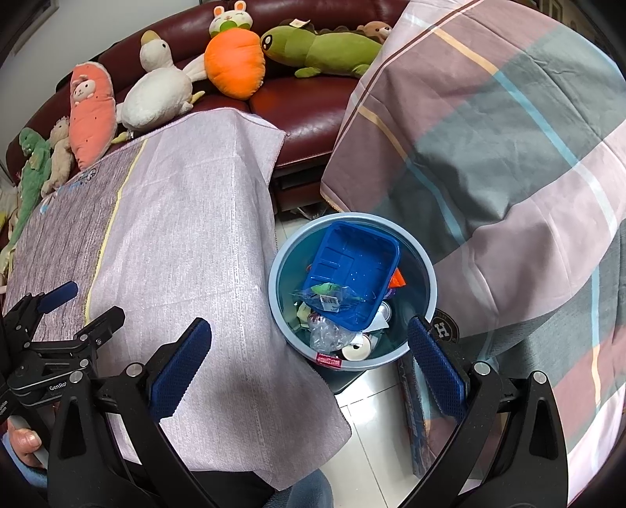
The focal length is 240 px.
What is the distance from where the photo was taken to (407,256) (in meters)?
0.356

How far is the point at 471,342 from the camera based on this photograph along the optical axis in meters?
0.268

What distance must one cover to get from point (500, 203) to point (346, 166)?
0.974 ft

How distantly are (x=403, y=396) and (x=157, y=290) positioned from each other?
674 millimetres

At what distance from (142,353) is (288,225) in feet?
2.436

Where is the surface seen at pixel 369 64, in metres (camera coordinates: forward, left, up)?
(0.611, -0.200, 0.632)

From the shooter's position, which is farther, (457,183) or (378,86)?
(378,86)

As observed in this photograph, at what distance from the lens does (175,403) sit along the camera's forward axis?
6.2 centimetres

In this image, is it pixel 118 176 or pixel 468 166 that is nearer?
pixel 468 166

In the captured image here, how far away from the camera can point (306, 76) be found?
697mm

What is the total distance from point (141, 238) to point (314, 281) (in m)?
0.283

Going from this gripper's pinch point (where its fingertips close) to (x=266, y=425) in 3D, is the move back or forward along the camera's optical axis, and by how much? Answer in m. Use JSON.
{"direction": "forward", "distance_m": 0.051}

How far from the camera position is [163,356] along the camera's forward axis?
2.72 inches

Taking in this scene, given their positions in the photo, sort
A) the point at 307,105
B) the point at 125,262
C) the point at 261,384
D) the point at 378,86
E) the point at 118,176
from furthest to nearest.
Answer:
the point at 307,105 > the point at 118,176 > the point at 378,86 > the point at 125,262 > the point at 261,384

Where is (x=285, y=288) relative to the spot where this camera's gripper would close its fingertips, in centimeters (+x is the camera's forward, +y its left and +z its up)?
(24.1, 3.9, -2.1)

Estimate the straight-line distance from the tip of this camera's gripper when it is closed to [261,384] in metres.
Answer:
0.126

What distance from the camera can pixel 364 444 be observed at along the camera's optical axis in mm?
507

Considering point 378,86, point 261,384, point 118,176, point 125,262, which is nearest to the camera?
point 261,384

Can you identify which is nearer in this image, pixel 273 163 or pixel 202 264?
pixel 202 264

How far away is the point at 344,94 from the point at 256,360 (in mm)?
735

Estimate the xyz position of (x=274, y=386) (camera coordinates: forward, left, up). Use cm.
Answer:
(20.8, 3.5, -13.2)

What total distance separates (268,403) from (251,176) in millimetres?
354

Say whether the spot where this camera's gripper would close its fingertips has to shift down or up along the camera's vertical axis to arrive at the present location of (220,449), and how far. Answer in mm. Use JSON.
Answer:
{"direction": "down", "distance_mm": 153}

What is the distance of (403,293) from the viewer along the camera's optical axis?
39.9cm

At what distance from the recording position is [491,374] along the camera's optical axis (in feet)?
0.181

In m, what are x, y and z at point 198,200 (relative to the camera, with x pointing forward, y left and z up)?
(0.326, 0.166, 0.077)

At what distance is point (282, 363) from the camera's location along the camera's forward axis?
0.821 feet
